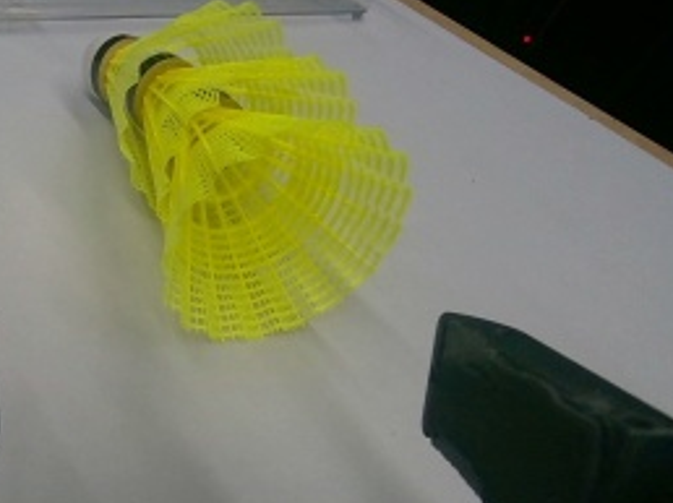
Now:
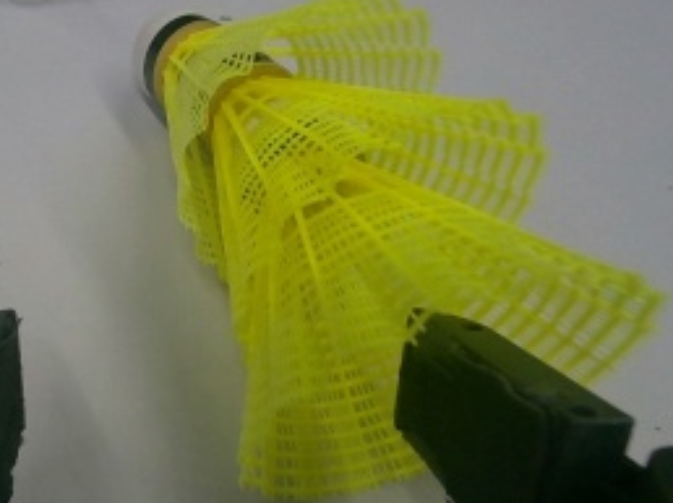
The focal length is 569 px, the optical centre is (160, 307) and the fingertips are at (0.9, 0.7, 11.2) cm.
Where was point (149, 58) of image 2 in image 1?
[94, 66]
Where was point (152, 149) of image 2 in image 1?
[101, 138]
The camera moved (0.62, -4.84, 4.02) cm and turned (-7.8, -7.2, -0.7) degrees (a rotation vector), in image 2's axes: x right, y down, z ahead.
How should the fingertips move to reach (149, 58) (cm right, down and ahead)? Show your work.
In image 1: (94, 66)
Lens distortion: small
Without the rotation = (94, 66) rotated by (7.8, 7.2, 0.7) degrees = (167, -30)
Parallax in y = -30 − 58 = -88 px
Pixels from centre = -30 − 307 = -337 px
Depth = (focal length × move down − pixels from centre × move ahead) / parallax = (569 × (-4.84) − (-337) × 4.02) / (-88) = (-2753.96 − (-1354.74)) / (-88) = -1399.22 / (-88) = 15.9 cm
Right of the camera = (x − centre x) × depth / focal length = (149 − 160) × 15.9 / 569 = -0.3 cm
Down from the camera = (y − centre y) × depth / focal length = (58 − 307) × 15.9 / 569 = -7.0 cm
Offset = (right, down, depth) − fingertips = (-0.3, -7.0, 15.9) − (0.9, 0.7, 11.2) = (-1.2, -7.7, 4.7) cm
If I closed now, would that point be between the fingertips? no
